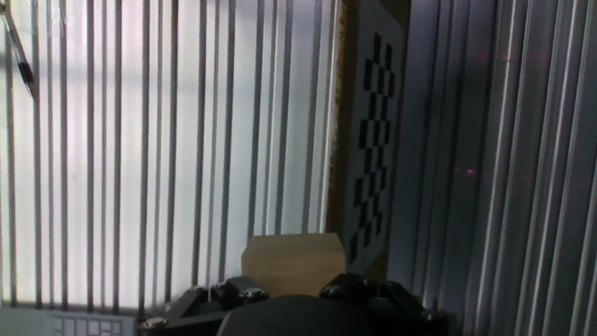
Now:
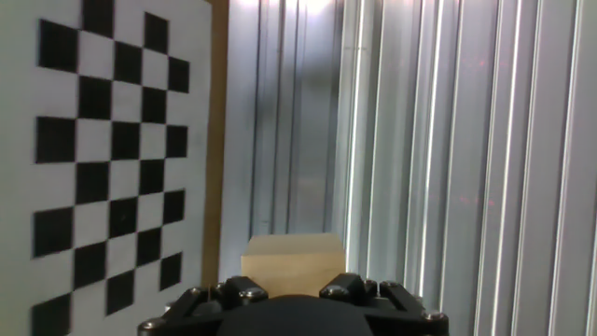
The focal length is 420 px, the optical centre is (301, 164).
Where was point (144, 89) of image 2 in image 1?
[382, 97]
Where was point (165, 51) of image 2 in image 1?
[389, 69]
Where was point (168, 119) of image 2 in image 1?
[386, 116]
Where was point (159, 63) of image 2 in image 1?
[387, 77]
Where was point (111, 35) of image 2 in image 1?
[378, 63]
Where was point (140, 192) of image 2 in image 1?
[376, 168]
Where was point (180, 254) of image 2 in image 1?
[382, 212]
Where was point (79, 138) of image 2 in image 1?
[367, 133]
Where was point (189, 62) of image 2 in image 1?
[395, 74]
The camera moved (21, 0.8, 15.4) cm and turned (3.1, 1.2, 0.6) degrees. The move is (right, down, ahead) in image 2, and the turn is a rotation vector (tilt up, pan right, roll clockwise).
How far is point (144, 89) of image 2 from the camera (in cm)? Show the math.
Match in image 1: (382, 97)
Lens distortion: small
Without the rotation = (382, 97) rotated by (-3.1, -1.2, -0.6) degrees = (372, 120)
Parallax in x = 372 - 144 = 228 px
Pixels from centre = 372 - 301 = 71 px
Depth = (focal length * move right - pixels from centre * move ahead) / parallax = (420 * 21 - 71 * 15.4) / 228 = (8820 - 1093.4) / 228 = 7726.6 / 228 = 33.9 cm
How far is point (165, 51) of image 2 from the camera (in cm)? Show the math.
Match in image 1: (389, 69)
Lens distortion: small
Without the rotation = (389, 69) rotated by (-3.1, -1.2, -0.6) degrees = (378, 92)
Parallax in x = 378 - 165 = 213 px
Pixels from centre = 378 - 301 = 77 px
Depth = (focal length * move right - pixels from centre * move ahead) / parallax = (420 * 21 - 77 * 15.4) / 213 = (8820 - 1185.8) / 213 = 7634.2 / 213 = 35.8 cm
